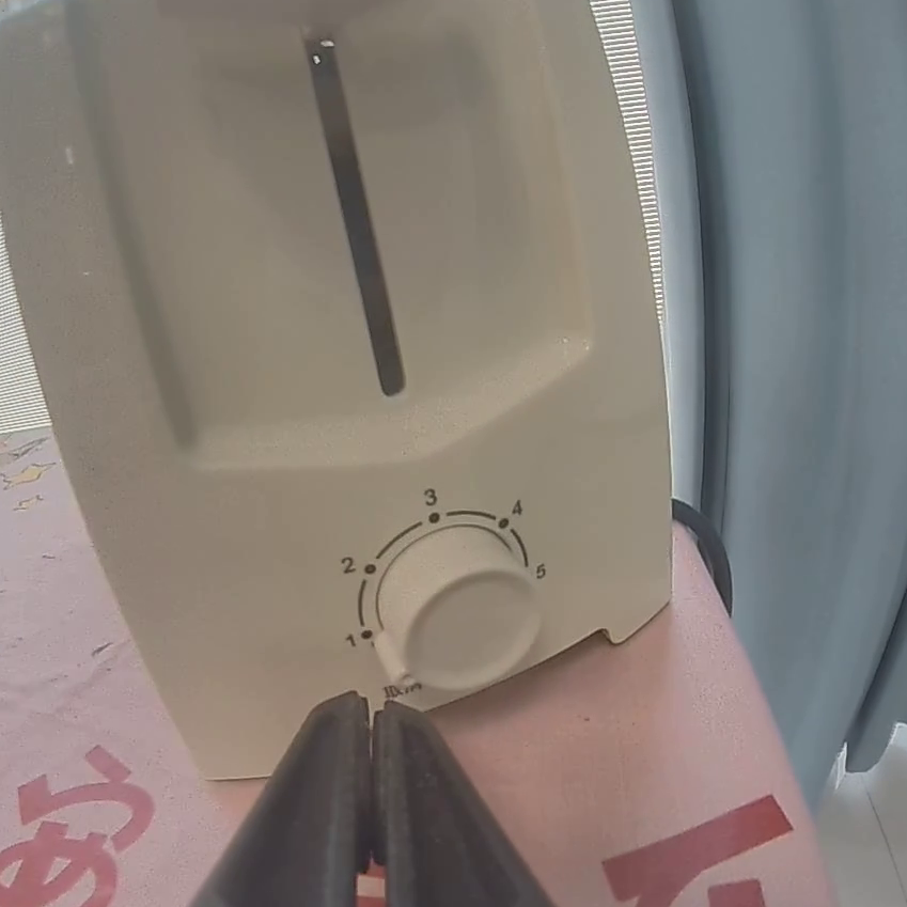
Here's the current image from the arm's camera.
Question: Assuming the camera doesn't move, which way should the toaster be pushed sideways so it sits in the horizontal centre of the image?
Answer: right

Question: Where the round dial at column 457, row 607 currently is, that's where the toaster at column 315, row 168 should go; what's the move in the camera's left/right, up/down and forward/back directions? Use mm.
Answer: right by 23, down by 71, forward by 12

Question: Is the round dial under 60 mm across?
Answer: yes

